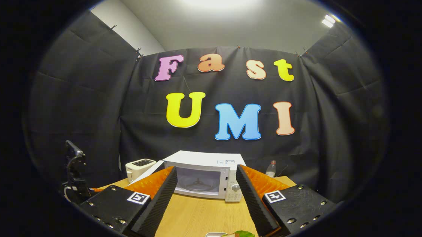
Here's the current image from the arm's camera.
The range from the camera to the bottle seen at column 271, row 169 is 0.57 metres.
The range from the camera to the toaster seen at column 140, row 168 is 0.51 metres.
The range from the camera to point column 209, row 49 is 1.00 metres.
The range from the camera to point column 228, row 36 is 1.90 metres.
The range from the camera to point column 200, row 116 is 0.87 metres.
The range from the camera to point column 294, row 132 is 0.77 metres.
